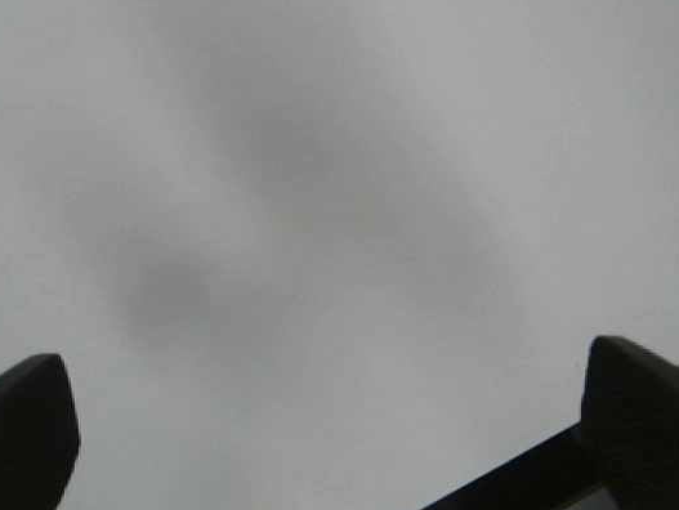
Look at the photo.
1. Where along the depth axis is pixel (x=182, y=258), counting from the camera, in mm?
276
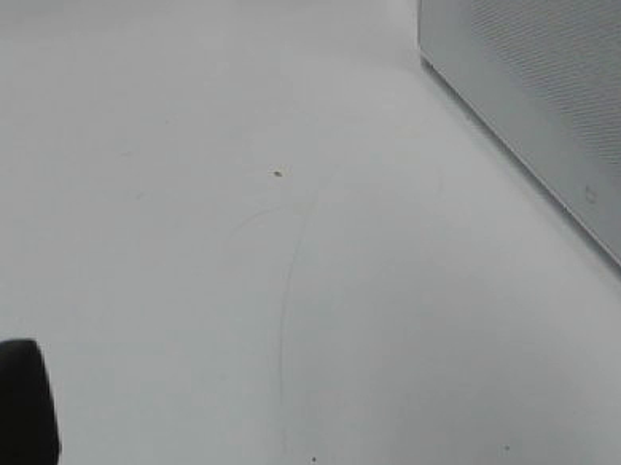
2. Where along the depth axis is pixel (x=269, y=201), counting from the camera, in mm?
479
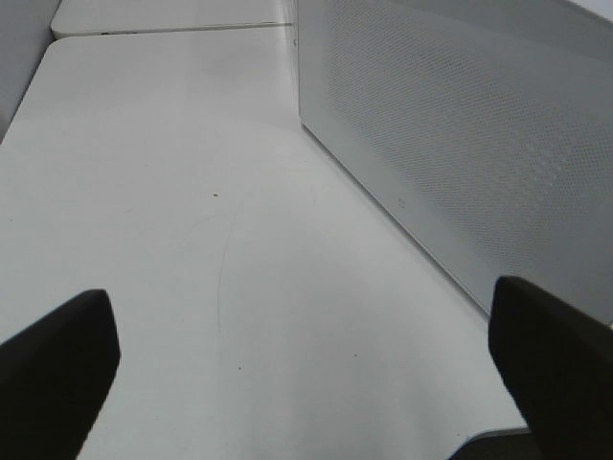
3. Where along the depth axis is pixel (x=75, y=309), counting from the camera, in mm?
104
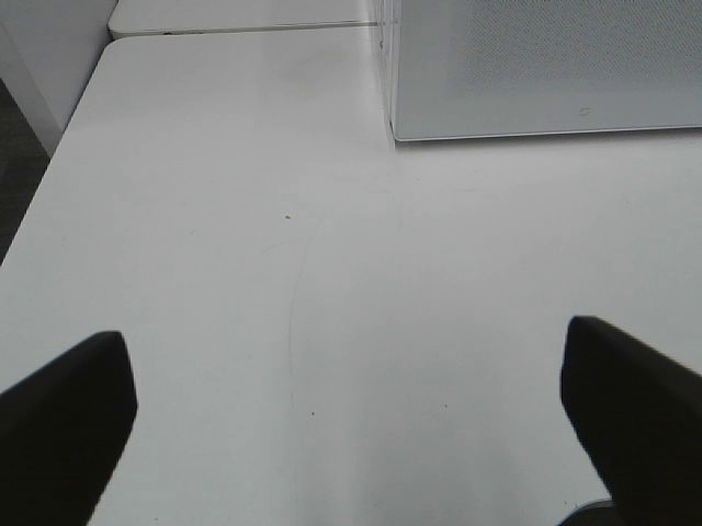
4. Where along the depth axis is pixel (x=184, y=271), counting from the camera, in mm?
464
